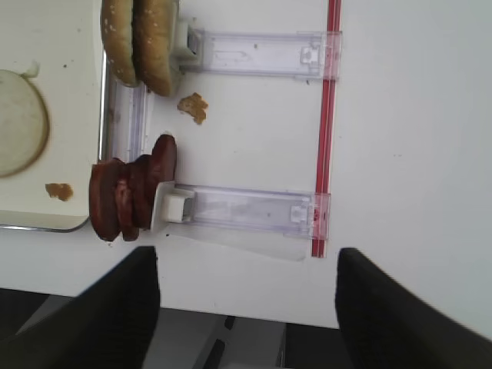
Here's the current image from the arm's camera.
[request] Lateral offset direction of the crumb at pixel (194, 105) relative to the TCP: left or right?
A) right
B) left
[reply] B
[request] If the hand keeps moving straight where it points, how far until the fingertips are level with the crumb at pixel (194, 105)?
A) 22.3cm
B) 227.4cm
C) 48.4cm
D) 104.9cm
[reply] A
